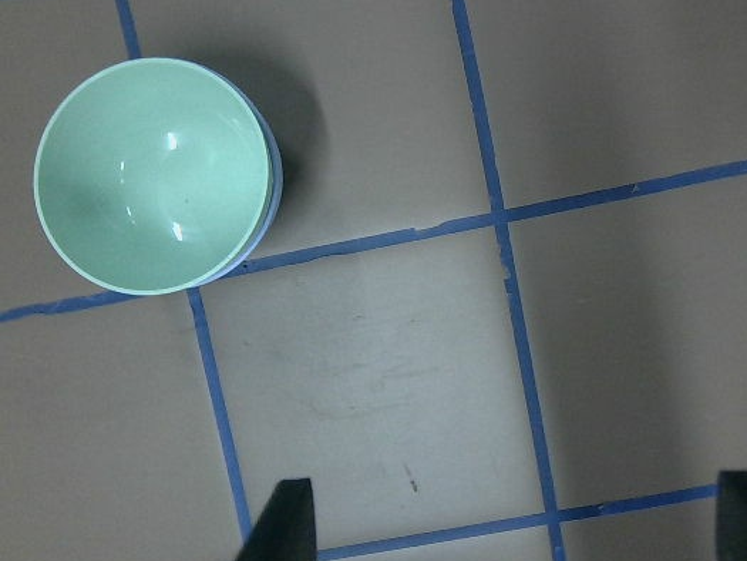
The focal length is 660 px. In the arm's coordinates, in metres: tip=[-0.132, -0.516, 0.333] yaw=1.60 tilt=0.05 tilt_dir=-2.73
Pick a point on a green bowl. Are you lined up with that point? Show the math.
Green bowl: at (157, 165)
Spot straight below the gripper: (488, 300)
Gap right in the picture ≈ -0.239 m
Gap up in the picture ≈ 0.107 m
Picture right, in the arm's axes = (cos(yaw), sin(yaw)) = (cos(1.60), sin(1.60)) = (-0.029, 1.000)
Picture up, in the arm's axes = (-sin(yaw), cos(yaw)) = (-1.000, -0.029)
Move = gap right × picture right + gap up × picture up = -0.239 × (-0.029, 1.000) + 0.107 × (-1.000, -0.029) = (-0.100, -0.242) m
Goal = tip + move = (-0.132, -0.516) + (-0.100, -0.242) = (-0.232, -0.758) m
Length of the move = √((-0.100)² + (-0.242)²) = 0.262 m
Lined up (within 0.02 m)? 0.262 ≥ 0.02, so no
